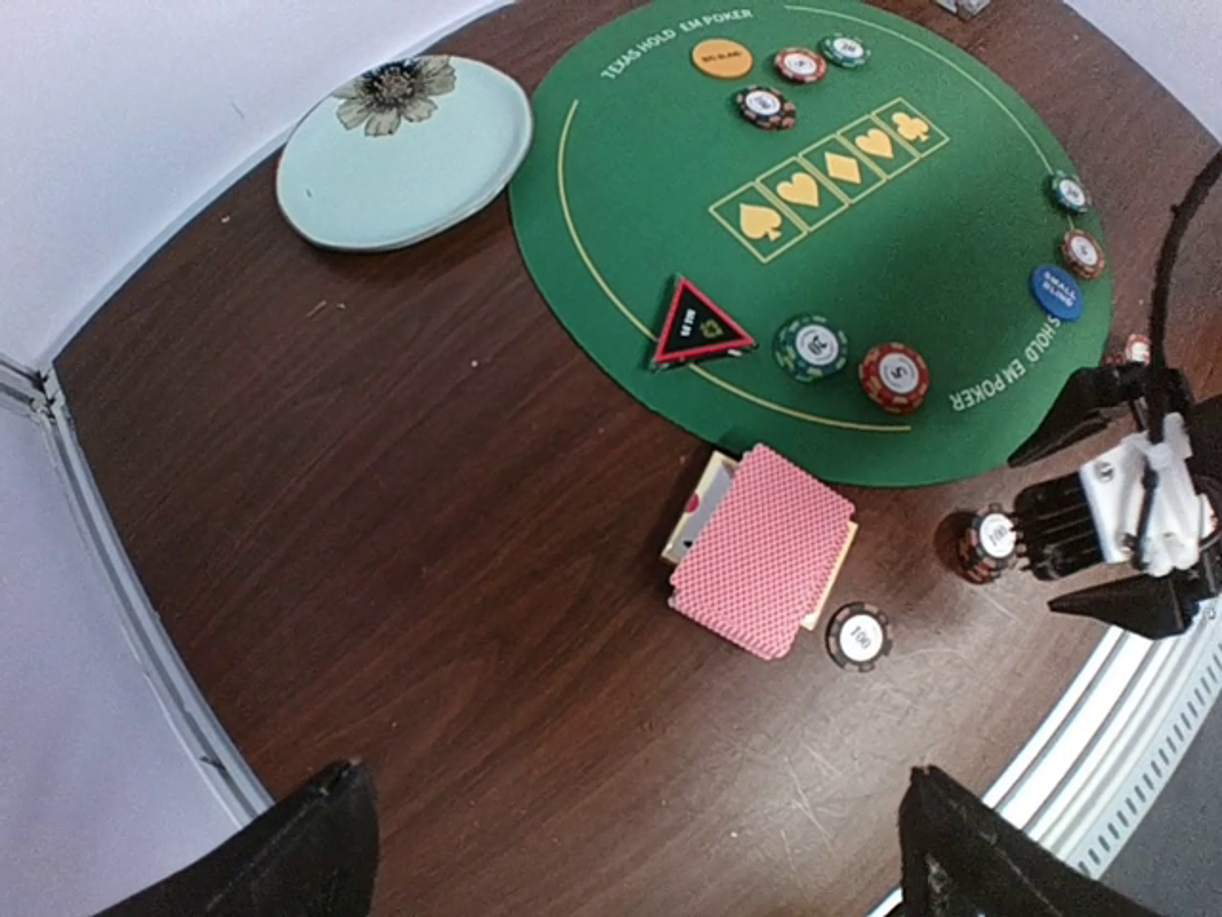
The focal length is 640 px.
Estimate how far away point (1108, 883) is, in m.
0.294
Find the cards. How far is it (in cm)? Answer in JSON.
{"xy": [760, 574], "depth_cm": 31.8}
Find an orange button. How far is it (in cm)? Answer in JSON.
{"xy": [720, 58], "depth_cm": 44.6}
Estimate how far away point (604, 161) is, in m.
0.420
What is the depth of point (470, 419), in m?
0.376
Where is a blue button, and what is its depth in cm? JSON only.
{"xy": [1054, 289], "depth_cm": 39.5}
